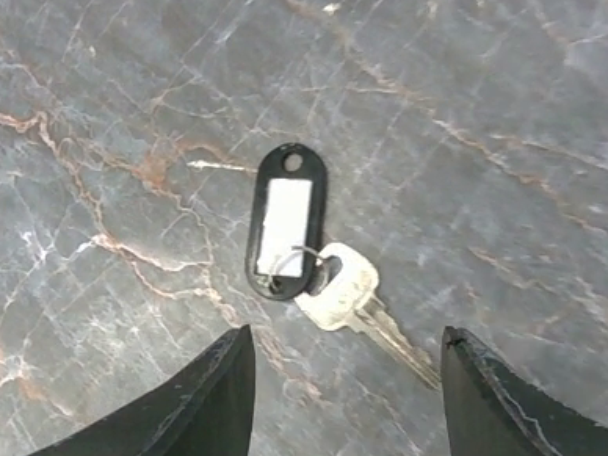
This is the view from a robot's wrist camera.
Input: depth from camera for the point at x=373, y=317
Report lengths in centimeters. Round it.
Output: About 20 cm.
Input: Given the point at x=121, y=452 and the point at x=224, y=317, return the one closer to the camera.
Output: The point at x=121, y=452.
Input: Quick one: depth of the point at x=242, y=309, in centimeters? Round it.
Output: About 21 cm.
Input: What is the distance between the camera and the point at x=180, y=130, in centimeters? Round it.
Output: About 22 cm.
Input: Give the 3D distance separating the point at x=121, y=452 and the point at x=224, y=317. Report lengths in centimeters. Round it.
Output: About 13 cm.
